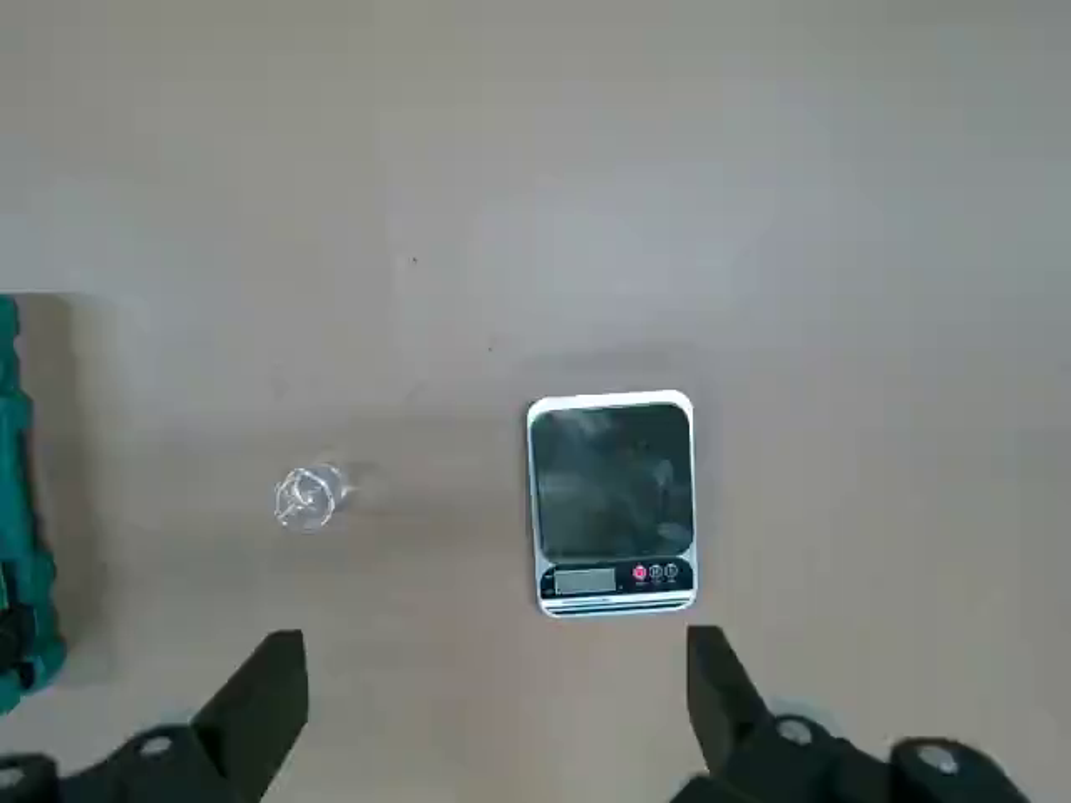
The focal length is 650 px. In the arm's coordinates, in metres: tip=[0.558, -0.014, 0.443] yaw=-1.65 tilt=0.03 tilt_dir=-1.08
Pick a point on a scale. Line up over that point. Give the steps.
Scale: at (611, 497)
Spot straight below the gripper: (516, 418)
Error right in the picture ≈ 0.084 m
Error up in the picture ≈ -0.071 m
Picture right, in the arm's axes = (cos(yaw), sin(yaw)) = (cos(-1.65), sin(-1.65)) = (-0.079, -0.997)
Picture up, in the arm's axes = (-sin(yaw), cos(yaw)) = (0.997, -0.079)
Move = error right * picture right + error up * picture up = 0.084 * (-0.079, -0.997) + (-0.071) * (0.997, -0.079) = (-0.077, -0.078) m
Target = tip + move = (0.558, -0.014) + (-0.077, -0.078) = (0.481, -0.092) m
Distance to move = sqrt((-0.077)^2 + (-0.078)^2) = 0.110 m
Lined up before the move (within 0.02 m)? 0.110 >= 0.02, so no
